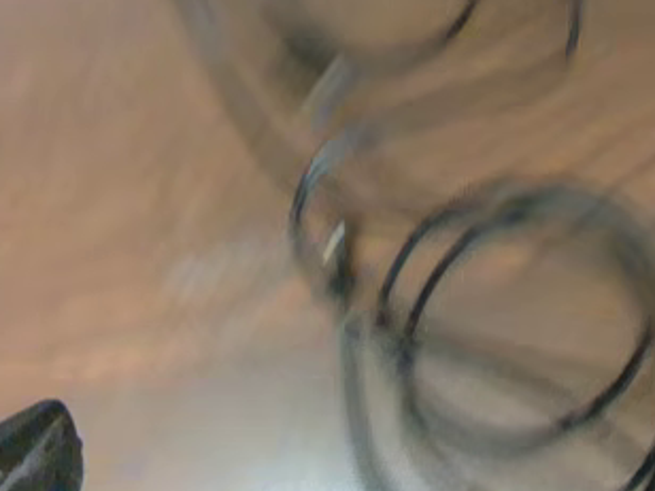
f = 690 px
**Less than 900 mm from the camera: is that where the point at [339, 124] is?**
Yes.

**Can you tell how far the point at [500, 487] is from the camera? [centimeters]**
34.2 cm.

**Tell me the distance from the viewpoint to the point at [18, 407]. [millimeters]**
395 mm.

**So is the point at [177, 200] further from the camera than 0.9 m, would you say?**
No.

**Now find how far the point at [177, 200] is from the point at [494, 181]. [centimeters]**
17.0 cm.

